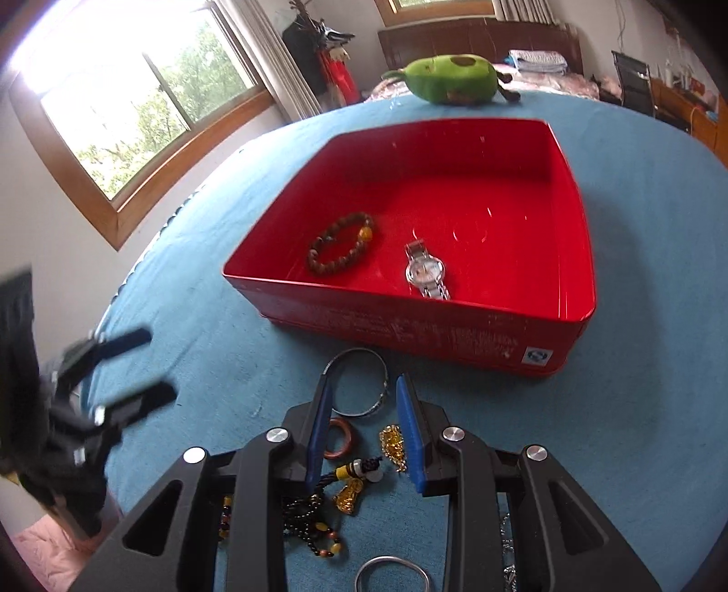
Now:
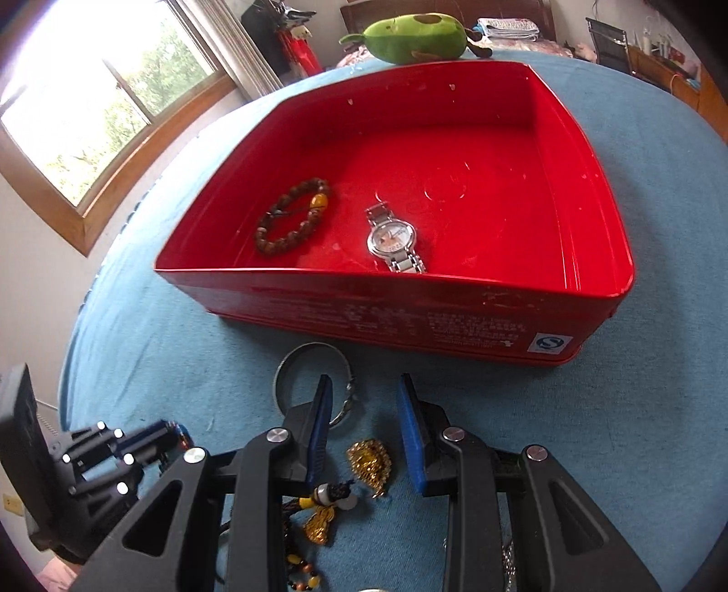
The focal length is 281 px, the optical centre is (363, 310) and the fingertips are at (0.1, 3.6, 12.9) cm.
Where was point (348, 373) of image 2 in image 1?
[385, 373]
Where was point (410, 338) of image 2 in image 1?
[437, 347]
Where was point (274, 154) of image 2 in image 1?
[325, 186]
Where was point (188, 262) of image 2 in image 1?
[250, 271]
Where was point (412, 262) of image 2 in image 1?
[440, 291]
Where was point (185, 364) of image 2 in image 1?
[234, 359]
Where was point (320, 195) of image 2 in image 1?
[366, 228]
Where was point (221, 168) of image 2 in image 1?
[281, 195]
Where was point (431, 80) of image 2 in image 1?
[464, 132]
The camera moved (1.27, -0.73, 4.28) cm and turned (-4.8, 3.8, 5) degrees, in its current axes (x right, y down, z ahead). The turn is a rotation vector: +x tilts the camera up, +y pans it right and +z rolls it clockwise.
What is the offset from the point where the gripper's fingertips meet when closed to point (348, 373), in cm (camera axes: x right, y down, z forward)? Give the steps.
Same point in image 1: (385, 373)
Lens distortion: small
Without the rotation = (385, 373) rotated by (4.8, -3.8, -5) degrees = (370, 347)
Shift in y = 347 - 373 = -26 px
Pixels from centre = 347 - 310 = 37 px
Depth = (focal length * move down - pixels from centre * move ahead) / shift = (281 * (-0.73) - 37 * 4.28) / (-26) = (-205.13 - 158.36) / (-26) = -363.49 / (-26) = 14.0 cm
Right of the camera = (x - centre x) * depth / focal length = (348 - 363) * 14.0 / 281 = -0.7 cm
Down from the camera = (y - centre y) * depth / focal length = (373 - 310) * 14.0 / 281 = 3.1 cm
From the fingertips = (right, down, depth) - fingertips = (-0.7, 3.1, 14.0) - (0.1, 3.6, 12.9) = (-0.8, -0.5, 1.1) cm
If I closed now, would that point be between the fingertips? maybe
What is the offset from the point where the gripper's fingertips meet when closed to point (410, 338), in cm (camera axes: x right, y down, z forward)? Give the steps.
Same point in image 1: (437, 347)
Lens distortion: small
Without the rotation = (437, 347) rotated by (4.8, -3.8, -5) degrees = (419, 317)
Shift in y = 317 - 338 = -21 px
Pixels from centre = 317 - 310 = 7 px
Depth = (focal length * move down - pixels from centre * move ahead) / shift = (281 * (-0.73) - 7 * 4.28) / (-21) = (-205.13 - 29.96) / (-21) = -235.09 / (-21) = 11.2 cm
Right of the camera = (x - centre x) * depth / focal length = (410 - 363) * 11.2 / 281 = 1.9 cm
Down from the camera = (y - centre y) * depth / focal length = (338 - 310) * 11.2 / 281 = 1.1 cm
From the fingertips = (right, down, depth) - fingertips = (1.9, 1.1, 11.2) - (0.1, 3.6, 12.9) = (1.8, -2.5, -1.7) cm
If I closed now, would that point be between the fingertips? no
